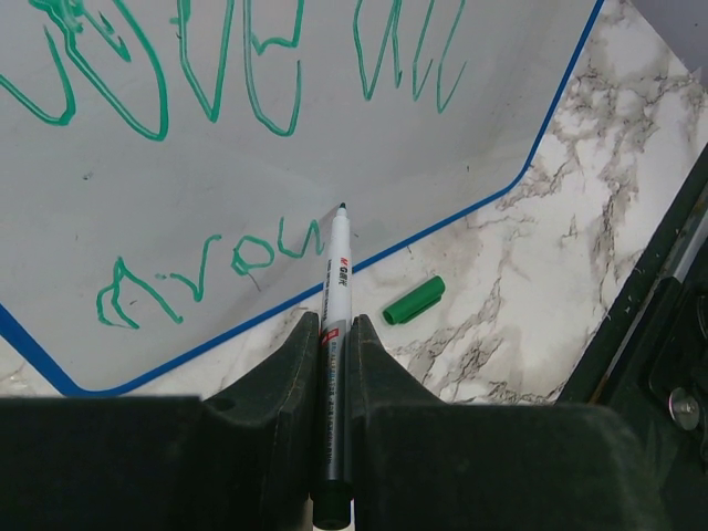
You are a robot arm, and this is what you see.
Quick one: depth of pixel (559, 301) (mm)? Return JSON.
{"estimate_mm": 306}
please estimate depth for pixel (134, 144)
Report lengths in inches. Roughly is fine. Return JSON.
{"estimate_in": 5}
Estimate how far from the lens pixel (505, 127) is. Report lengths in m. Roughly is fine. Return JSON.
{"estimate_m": 0.25}
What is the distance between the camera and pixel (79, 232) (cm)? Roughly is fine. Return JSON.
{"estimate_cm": 13}
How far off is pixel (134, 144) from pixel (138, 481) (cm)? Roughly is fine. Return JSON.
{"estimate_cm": 12}
